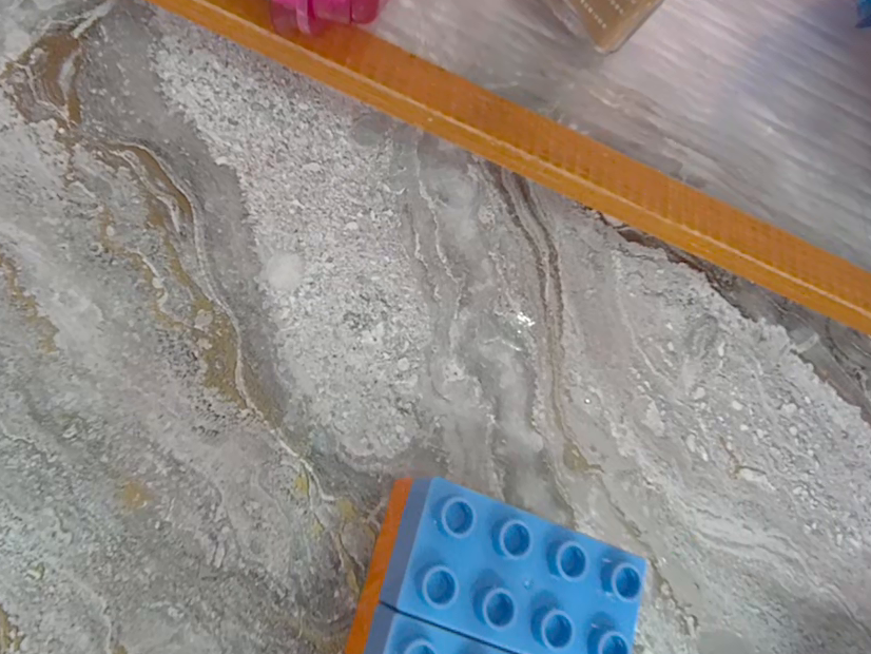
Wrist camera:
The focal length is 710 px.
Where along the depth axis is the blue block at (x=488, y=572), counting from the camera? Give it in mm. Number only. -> 177
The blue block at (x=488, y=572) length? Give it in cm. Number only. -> 6.6
